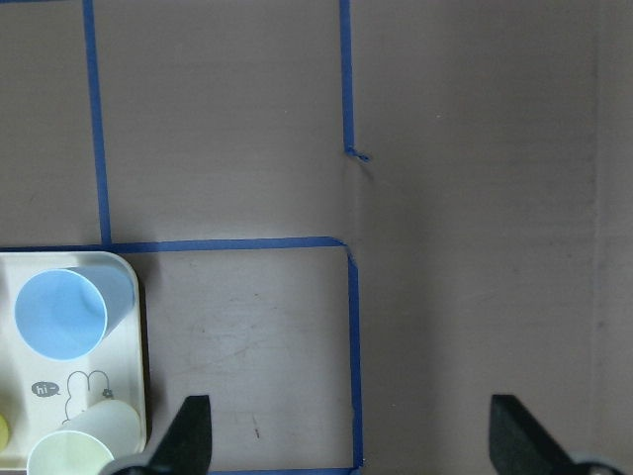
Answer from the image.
### Estimate the cup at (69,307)'s position minus the fingertip point, component-wise along the camera axes x right, y up, z backward, in inches.
(-9.8, -0.3, -10.8)

